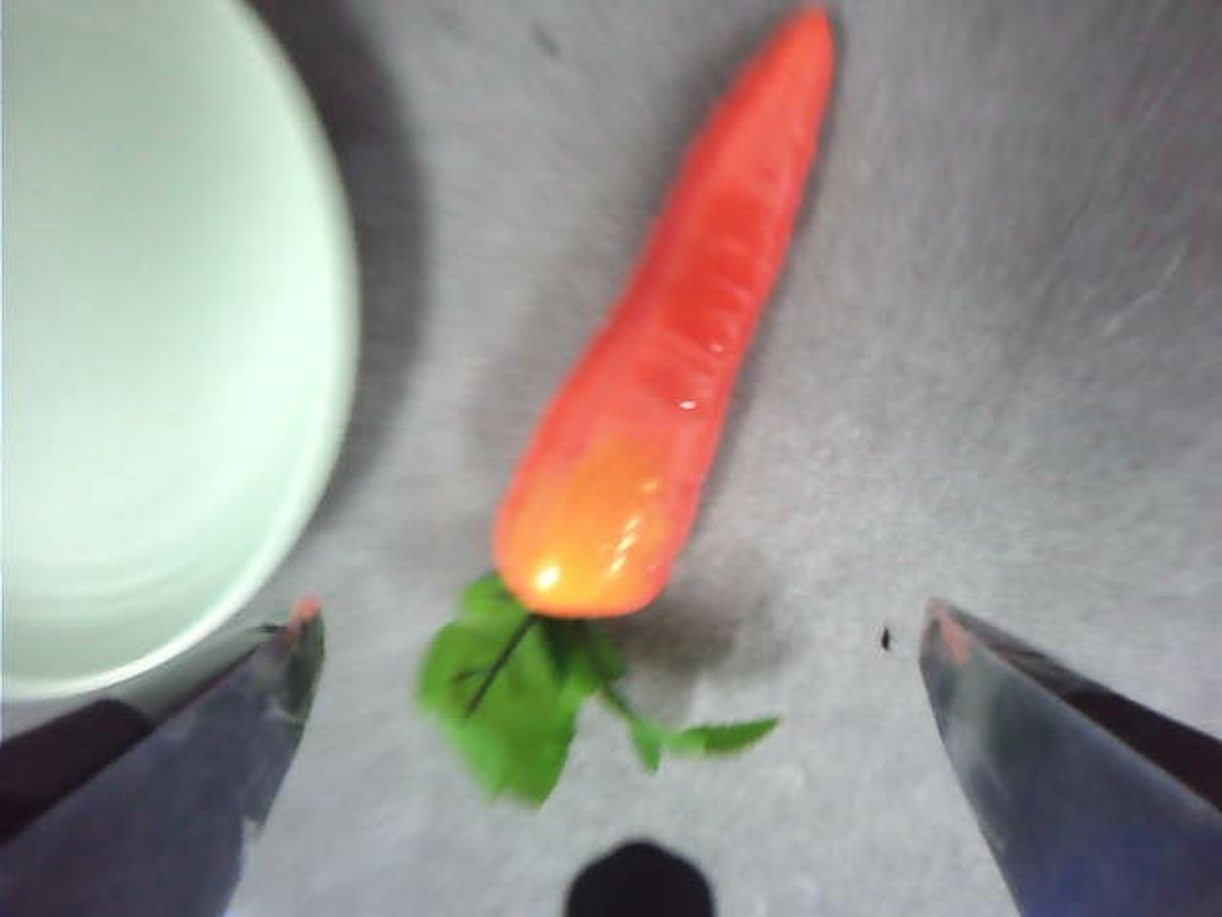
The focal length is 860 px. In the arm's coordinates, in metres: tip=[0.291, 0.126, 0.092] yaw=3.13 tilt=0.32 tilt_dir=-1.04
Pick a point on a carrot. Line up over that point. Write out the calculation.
Carrot: pixel (600, 505)
Going straight down, the gripper lands at: (666, 552)
Offset right in the image ≈ -0.013 m
Offset up in the image ≈ 0.011 m
Image right, in the arm's axes = (cos(yaw), sin(yaw)) = (cos(3.13), sin(3.13)) = (-1.000, 0.012)
Image up, in the arm's axes = (-sin(yaw), cos(yaw)) = (-0.012, -1.000)
Move = offset right × image right + offset up × image up = -0.013 × (-1.000, 0.012) + 0.011 × (-0.012, -1.000) = (0.013, -0.011) m
Target = tip + move = (0.291, 0.126) + (0.013, -0.011) = (0.304, 0.115) m
Length of the move = √(0.013² + (-0.011)²) = 0.017 m
Lined up to begin with (within 0.02 m)? 0.017 < 0.02, so yes
